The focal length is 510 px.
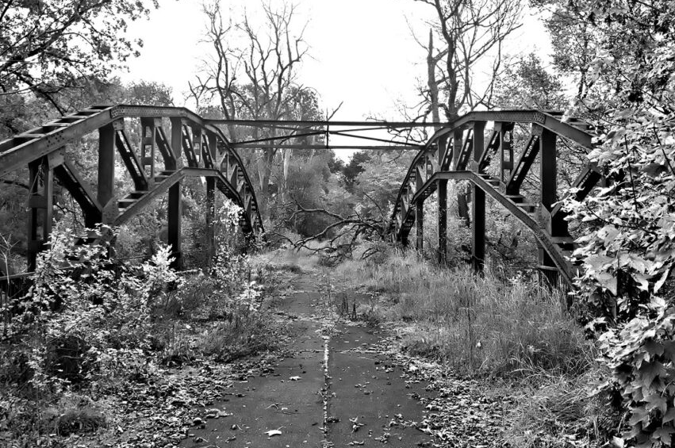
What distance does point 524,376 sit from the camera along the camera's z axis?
4.92 m

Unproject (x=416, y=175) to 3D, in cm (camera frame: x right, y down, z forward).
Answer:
(245, -151, 1592)

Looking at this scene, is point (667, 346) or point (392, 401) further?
point (392, 401)

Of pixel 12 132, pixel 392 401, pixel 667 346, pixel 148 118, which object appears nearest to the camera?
pixel 667 346

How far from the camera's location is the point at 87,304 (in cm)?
505

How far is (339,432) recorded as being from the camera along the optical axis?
4238 millimetres

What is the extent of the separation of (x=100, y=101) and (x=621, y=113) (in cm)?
1477

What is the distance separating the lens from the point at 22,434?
12.3 ft

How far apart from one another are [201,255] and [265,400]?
705cm

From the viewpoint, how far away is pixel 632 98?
389cm

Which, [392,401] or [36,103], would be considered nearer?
[392,401]

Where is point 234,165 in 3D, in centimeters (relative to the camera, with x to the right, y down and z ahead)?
(-336, -191, 1666)

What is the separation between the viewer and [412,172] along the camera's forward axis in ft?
52.1

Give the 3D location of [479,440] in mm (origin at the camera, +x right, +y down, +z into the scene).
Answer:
(1108, 1689, 3995)

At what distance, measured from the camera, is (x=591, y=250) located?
2978 mm

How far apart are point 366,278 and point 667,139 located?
994cm

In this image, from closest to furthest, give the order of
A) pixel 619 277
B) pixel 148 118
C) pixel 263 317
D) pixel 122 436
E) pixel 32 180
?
pixel 619 277 < pixel 122 436 < pixel 32 180 < pixel 263 317 < pixel 148 118

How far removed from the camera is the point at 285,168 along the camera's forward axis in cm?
3542

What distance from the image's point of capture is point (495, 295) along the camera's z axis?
6.82 meters

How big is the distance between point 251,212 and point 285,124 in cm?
561

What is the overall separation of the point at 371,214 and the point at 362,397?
82.6ft

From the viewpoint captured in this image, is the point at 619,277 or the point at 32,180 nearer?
the point at 619,277

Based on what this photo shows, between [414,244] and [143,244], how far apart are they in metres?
8.60
